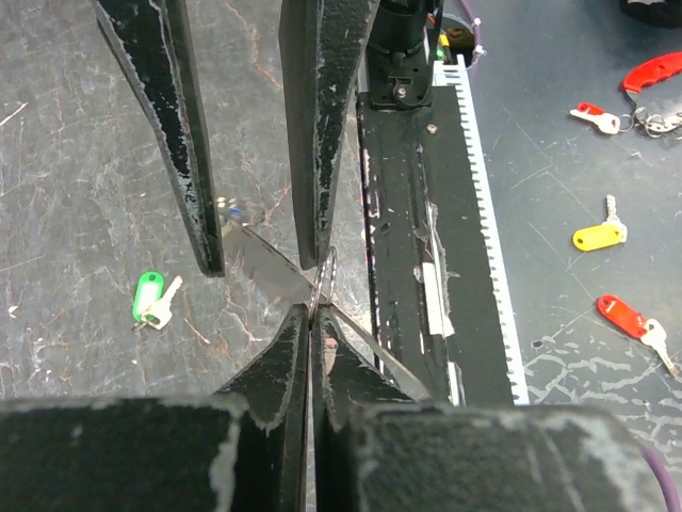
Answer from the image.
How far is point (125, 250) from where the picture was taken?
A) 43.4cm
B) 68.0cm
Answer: A
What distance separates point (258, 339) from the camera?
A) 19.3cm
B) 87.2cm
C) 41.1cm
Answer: C
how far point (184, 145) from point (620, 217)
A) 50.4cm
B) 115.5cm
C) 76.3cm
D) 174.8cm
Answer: A
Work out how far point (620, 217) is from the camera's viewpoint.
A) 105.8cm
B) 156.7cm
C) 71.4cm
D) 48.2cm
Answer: D
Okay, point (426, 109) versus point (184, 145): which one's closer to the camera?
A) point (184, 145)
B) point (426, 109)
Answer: A
